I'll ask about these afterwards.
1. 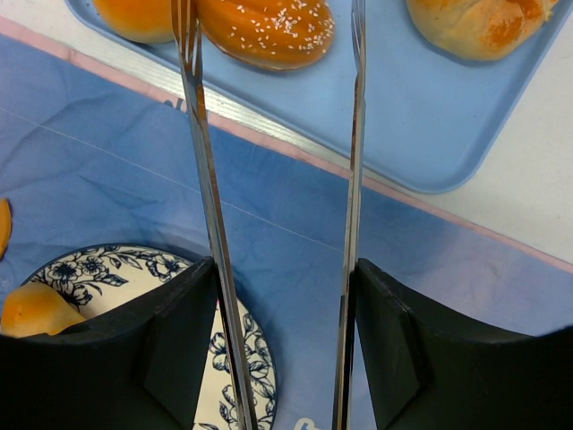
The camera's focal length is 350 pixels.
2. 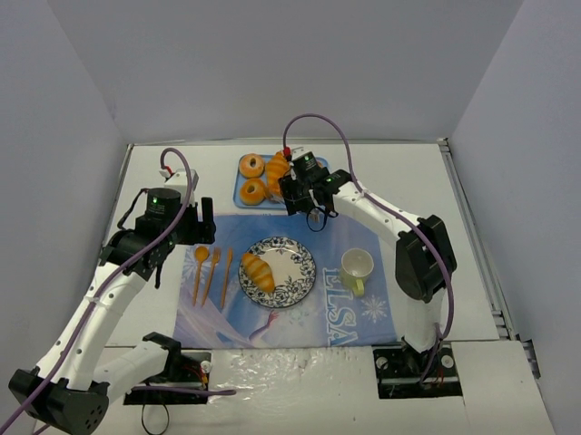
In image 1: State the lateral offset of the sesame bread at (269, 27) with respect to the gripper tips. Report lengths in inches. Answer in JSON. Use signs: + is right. {"right_in": -0.3}
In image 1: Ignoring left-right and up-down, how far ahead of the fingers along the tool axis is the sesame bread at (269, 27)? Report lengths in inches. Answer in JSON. {"estimate_in": 4.7}
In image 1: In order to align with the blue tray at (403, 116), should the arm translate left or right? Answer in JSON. {"estimate": "right"}
